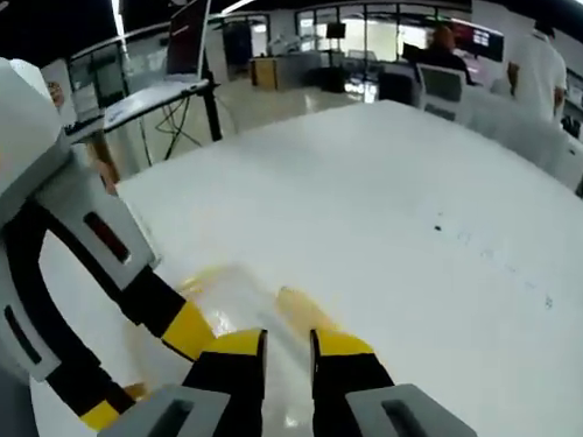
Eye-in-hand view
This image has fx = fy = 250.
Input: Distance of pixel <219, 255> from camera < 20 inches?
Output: yes
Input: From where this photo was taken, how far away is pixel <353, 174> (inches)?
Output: 16.3 inches
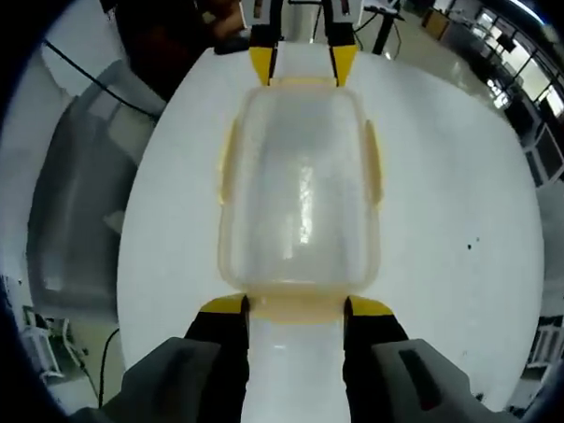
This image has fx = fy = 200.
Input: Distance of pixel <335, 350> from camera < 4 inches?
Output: no
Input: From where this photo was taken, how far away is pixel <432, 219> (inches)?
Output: 9.4 inches
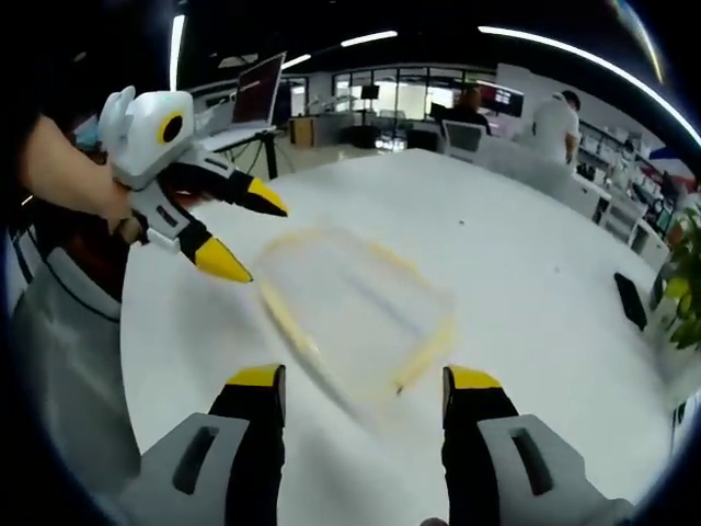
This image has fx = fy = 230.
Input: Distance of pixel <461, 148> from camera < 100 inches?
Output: yes
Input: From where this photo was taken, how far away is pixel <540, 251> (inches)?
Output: 13.6 inches
